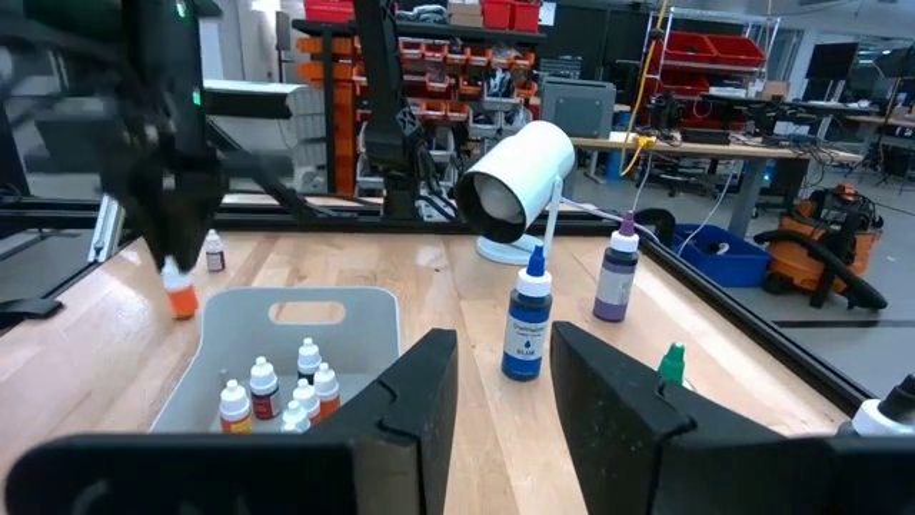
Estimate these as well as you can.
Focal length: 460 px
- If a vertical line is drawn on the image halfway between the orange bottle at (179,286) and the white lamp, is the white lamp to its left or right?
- Right.
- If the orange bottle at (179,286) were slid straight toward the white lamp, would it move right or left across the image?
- Right.
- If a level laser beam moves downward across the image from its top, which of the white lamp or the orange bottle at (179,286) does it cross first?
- The white lamp.
